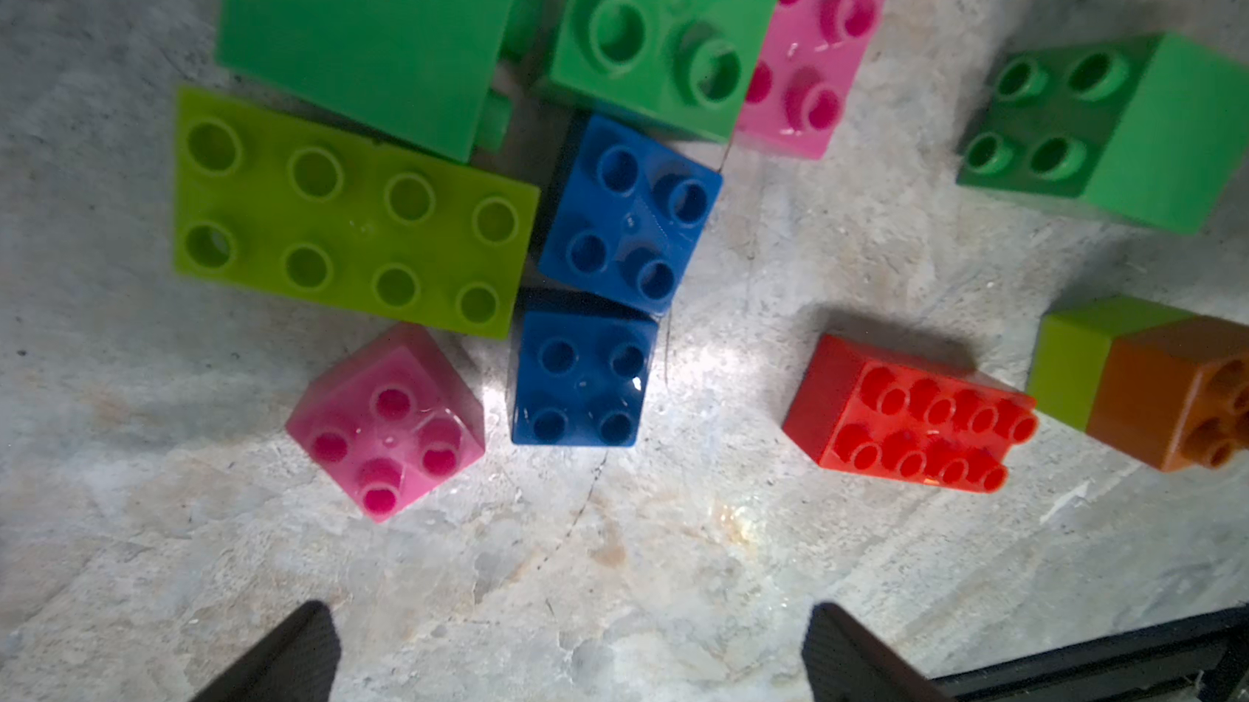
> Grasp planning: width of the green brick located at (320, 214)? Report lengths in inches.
Best guess: 1.2 inches.
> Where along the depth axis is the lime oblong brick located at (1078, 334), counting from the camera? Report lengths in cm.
About 15.2 centimetres.
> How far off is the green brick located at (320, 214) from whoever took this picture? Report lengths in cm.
9.2 centimetres.
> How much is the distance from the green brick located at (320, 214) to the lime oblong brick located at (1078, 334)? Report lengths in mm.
Best guess: 212 millimetres.
